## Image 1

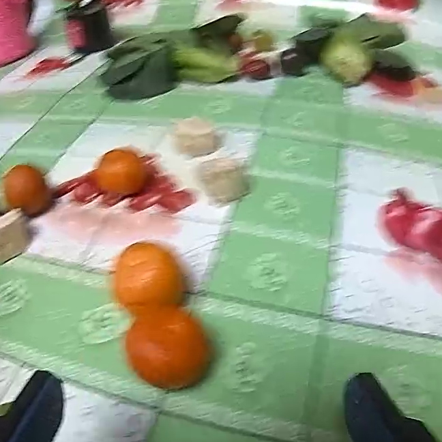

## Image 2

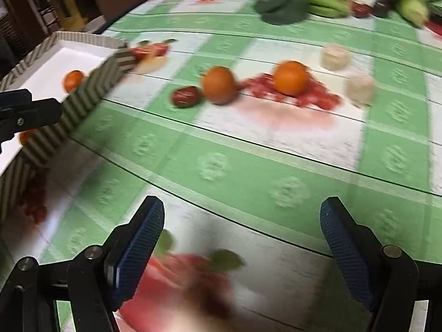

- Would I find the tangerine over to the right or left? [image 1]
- left
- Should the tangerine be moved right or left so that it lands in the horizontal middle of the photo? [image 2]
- left
